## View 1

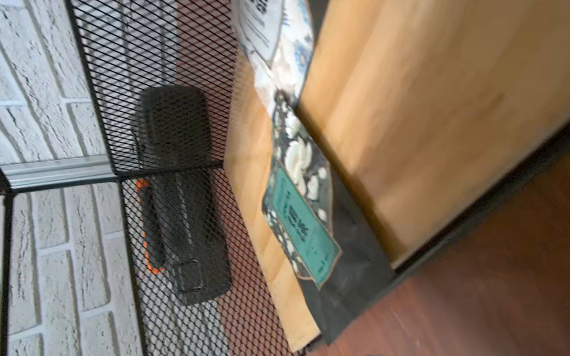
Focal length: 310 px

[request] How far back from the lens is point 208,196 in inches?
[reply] 14.4 inches.
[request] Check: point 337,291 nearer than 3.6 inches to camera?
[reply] Nope.
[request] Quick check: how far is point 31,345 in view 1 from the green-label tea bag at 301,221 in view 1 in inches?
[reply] 21.8 inches.
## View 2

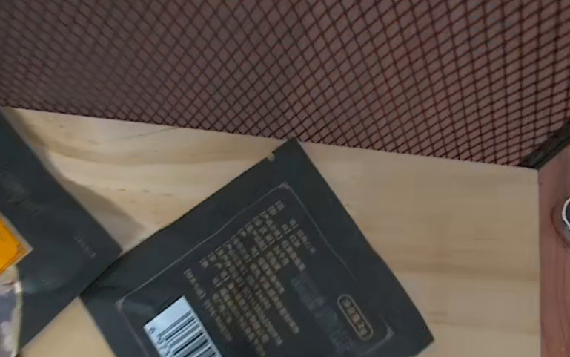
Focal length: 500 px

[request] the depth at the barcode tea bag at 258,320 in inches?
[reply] 6.2 inches.
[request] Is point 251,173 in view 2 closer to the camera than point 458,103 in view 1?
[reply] Nope.
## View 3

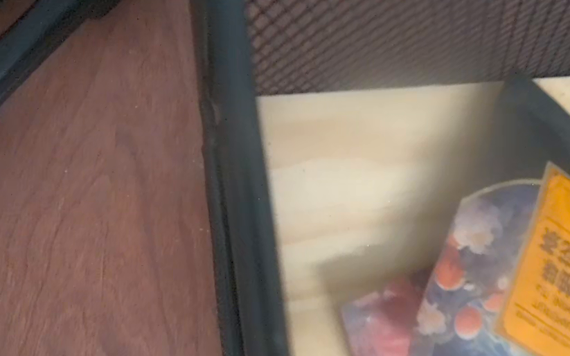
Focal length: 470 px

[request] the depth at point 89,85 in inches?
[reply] 11.6 inches.
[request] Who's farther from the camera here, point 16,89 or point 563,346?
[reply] Point 16,89.
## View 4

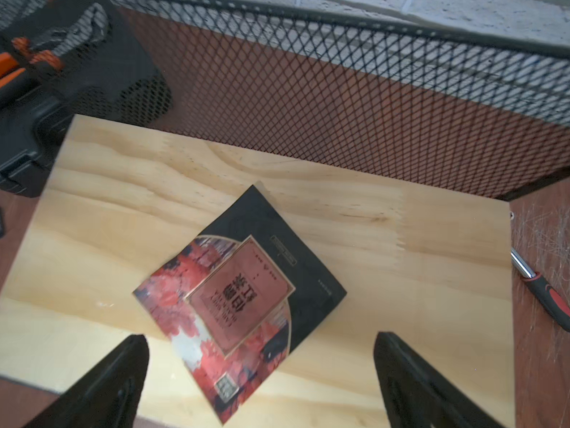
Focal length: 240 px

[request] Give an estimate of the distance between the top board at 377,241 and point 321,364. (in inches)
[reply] 2.8 inches.
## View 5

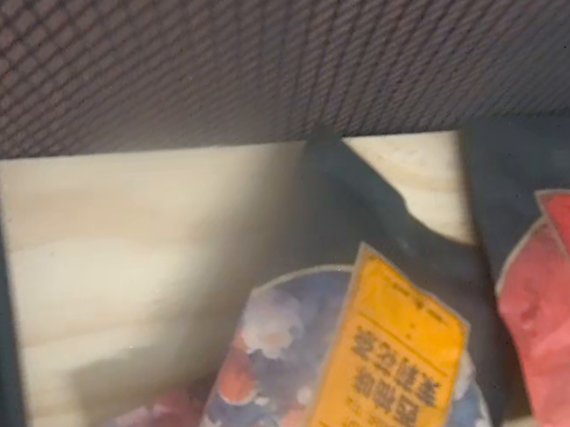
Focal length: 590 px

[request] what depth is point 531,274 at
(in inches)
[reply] 8.9 inches.
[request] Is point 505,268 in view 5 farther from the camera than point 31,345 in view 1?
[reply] Nope.
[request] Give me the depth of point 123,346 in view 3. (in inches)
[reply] 11.2 inches.
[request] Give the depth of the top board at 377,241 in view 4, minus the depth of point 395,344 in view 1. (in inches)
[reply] 1.1 inches.
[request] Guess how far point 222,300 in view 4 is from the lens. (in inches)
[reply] 5.2 inches.
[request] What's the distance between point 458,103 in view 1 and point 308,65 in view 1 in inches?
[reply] 2.7 inches.
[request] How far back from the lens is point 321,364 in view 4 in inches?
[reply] 5.2 inches.
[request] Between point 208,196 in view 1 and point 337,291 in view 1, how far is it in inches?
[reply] 10.2 inches.
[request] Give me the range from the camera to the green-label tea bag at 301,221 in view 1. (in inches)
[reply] 5.7 inches.
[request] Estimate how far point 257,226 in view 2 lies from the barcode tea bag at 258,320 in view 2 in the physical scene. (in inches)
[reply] 1.2 inches.
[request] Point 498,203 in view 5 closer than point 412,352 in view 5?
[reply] Nope.
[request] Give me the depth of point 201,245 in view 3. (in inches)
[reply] 11.6 inches.
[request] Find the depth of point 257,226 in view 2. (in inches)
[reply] 6.6 inches.
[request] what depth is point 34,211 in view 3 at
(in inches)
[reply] 11.2 inches.
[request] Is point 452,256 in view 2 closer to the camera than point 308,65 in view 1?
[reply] Nope.
